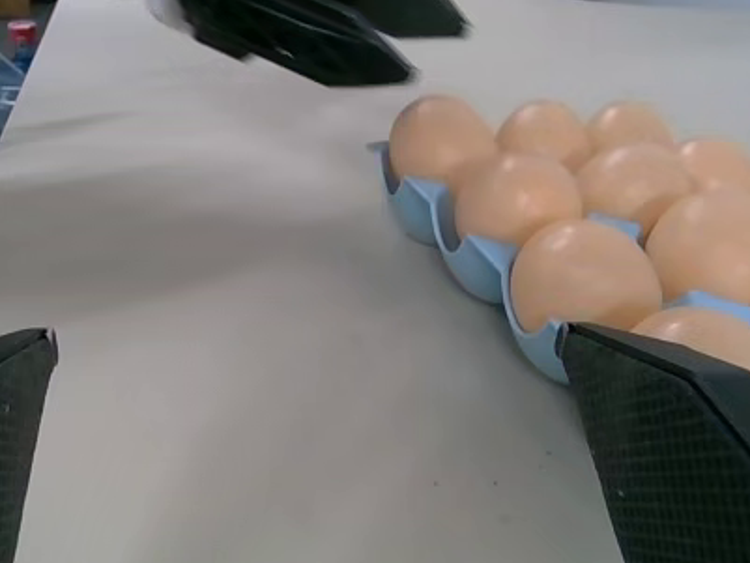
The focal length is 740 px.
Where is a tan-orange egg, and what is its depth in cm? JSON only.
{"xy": [580, 272], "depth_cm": 21.3}
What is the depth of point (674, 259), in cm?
23.2
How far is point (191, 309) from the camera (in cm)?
25.7
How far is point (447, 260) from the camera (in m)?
0.269
